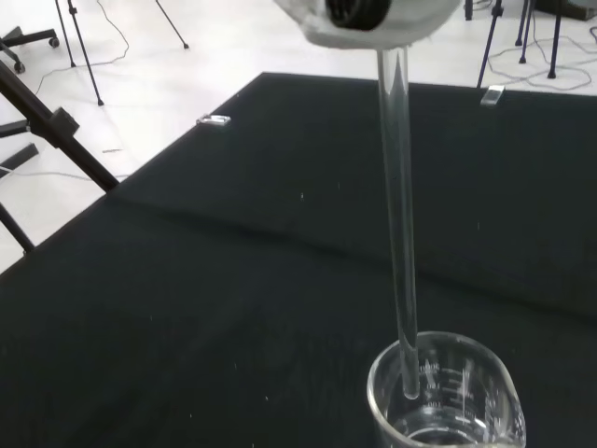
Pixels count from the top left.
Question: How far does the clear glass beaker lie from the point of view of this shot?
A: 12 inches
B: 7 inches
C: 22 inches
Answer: A

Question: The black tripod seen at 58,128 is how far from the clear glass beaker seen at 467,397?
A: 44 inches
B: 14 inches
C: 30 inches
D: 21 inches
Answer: D

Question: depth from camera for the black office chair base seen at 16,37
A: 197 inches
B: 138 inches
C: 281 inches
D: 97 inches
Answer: B

